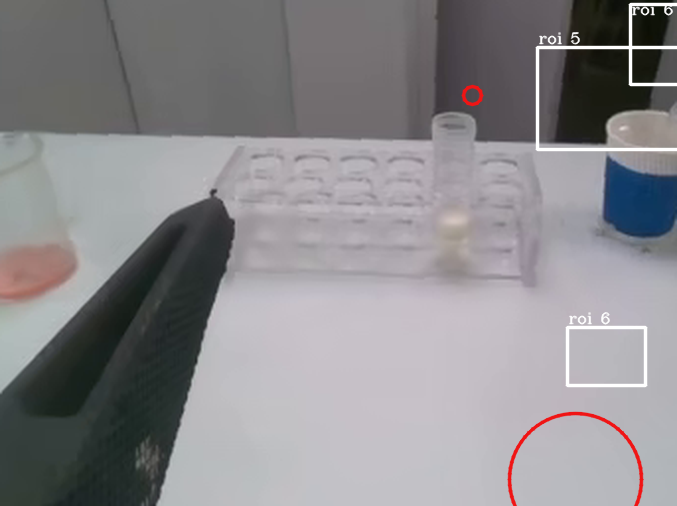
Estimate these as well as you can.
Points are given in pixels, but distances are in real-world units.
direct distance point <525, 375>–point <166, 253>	13.1 inches
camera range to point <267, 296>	19.0 inches
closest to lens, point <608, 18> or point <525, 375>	point <525, 375>
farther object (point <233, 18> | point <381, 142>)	point <233, 18>
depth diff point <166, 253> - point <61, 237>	-15.6 inches
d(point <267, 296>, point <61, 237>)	6.4 inches
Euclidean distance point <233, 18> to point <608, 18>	79.5 inches
